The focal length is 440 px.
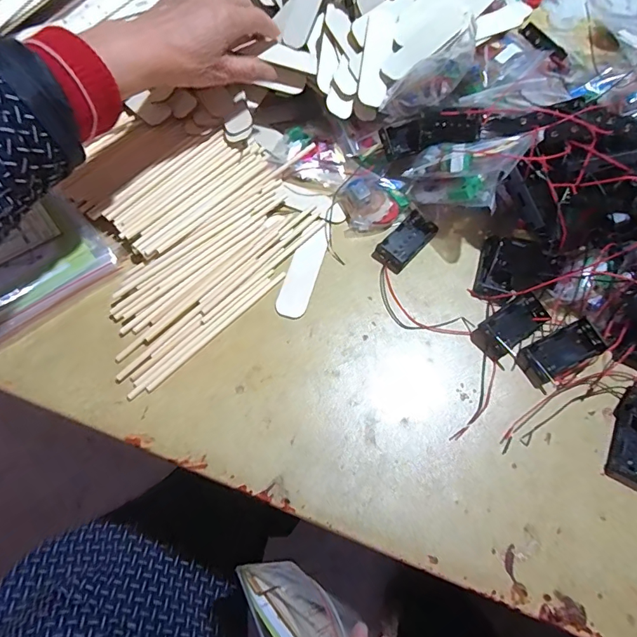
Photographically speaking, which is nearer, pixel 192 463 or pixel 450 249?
pixel 192 463

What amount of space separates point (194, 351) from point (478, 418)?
240 millimetres

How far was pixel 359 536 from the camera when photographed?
0.32 meters

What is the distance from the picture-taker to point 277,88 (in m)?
0.43

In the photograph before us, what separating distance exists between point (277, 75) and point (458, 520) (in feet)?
1.38

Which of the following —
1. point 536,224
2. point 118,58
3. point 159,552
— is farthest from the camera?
point 159,552

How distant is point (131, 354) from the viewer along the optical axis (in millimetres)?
359

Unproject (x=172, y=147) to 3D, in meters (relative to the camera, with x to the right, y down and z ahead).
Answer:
(-0.142, -0.167, 0.420)

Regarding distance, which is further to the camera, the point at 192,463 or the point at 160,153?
the point at 160,153

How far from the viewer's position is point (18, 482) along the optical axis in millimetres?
1008

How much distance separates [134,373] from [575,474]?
35.8 cm

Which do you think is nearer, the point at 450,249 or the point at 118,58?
the point at 118,58

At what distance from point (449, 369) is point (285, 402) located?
5.55 inches

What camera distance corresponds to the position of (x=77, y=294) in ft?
1.25

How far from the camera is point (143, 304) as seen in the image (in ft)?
1.23

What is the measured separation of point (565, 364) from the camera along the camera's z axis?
0.36m

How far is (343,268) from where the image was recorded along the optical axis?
0.41 m

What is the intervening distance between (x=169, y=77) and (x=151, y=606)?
48.6cm

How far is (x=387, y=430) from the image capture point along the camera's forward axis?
346 mm

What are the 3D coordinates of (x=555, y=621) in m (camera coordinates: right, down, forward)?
(0.160, 0.204, 0.301)

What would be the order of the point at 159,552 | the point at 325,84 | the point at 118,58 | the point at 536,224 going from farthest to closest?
the point at 159,552
the point at 325,84
the point at 536,224
the point at 118,58

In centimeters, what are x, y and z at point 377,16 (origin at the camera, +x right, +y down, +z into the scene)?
(5.9, -30.3, 42.7)

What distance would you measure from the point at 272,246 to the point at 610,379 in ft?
1.04
